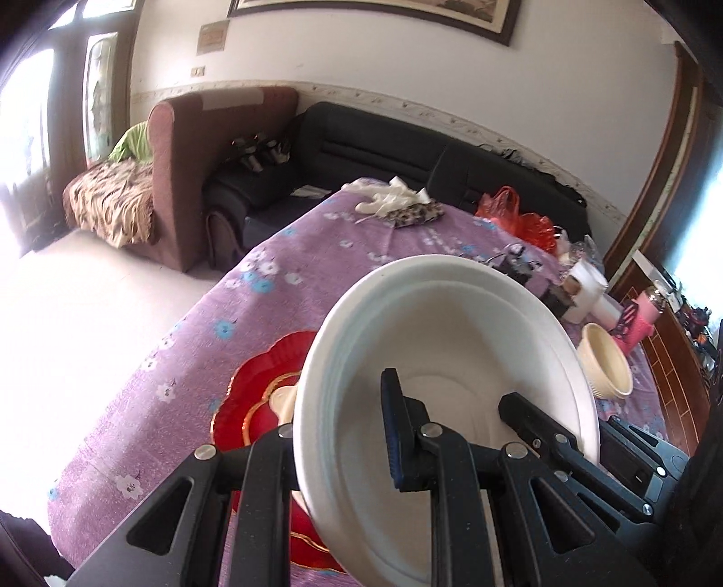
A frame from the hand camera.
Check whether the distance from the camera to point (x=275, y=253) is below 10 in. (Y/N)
N

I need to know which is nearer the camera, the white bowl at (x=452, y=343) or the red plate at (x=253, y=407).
the white bowl

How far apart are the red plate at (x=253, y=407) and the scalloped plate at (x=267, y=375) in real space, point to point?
1.1 in

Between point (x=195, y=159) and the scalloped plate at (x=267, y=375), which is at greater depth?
point (x=195, y=159)

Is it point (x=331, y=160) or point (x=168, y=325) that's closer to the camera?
point (x=168, y=325)

